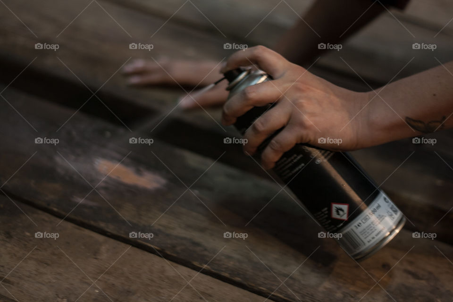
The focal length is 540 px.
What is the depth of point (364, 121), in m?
0.534
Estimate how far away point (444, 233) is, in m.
0.620
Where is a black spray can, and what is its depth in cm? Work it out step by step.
Pixel: (329, 186)
Edge pixels: (224, 74), (384, 244)
Size in pixels = sqrt((384 - 224)**2 + (244 - 74)**2) = 233 px
Real size ~ 22.5 cm
Depth = focal length * real size / size in pixels = 540 * 22.5 / 233 = 52.1 cm
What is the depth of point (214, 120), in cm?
72.2
